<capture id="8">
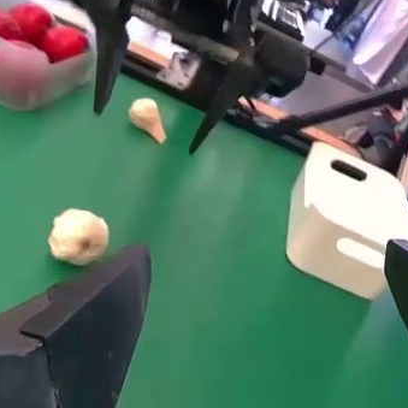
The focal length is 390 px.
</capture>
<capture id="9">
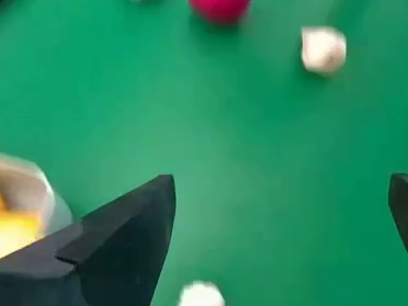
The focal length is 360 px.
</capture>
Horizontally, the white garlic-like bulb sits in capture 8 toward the left.
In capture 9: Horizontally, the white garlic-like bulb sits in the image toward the right.
